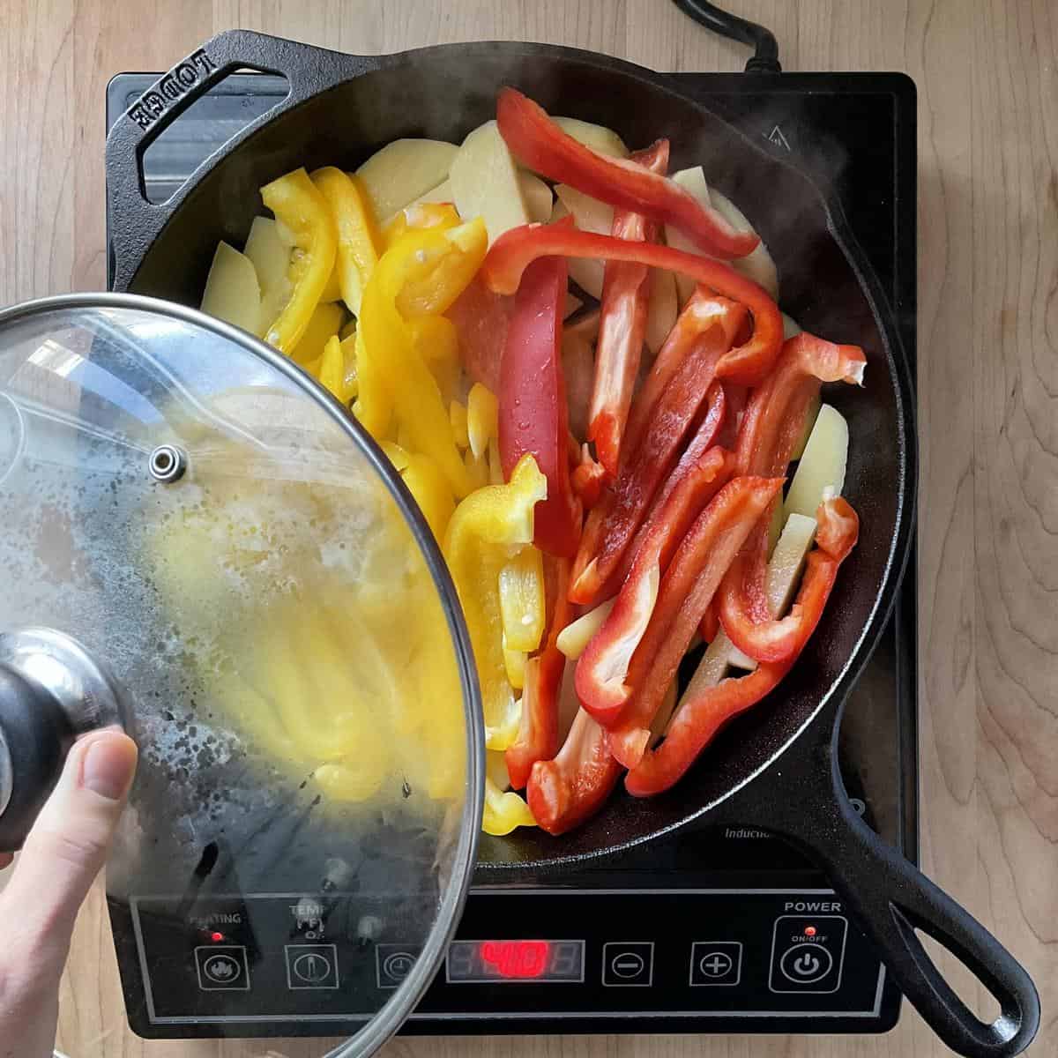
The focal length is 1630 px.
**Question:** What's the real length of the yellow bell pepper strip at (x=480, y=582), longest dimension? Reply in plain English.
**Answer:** Probably 11 centimeters.

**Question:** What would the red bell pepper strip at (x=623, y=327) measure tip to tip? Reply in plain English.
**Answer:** 13 centimeters, roughly.

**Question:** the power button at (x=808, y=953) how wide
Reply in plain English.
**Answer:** 3 centimeters

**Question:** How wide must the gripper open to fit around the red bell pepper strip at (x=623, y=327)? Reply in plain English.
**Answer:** It's about 2 centimeters across.

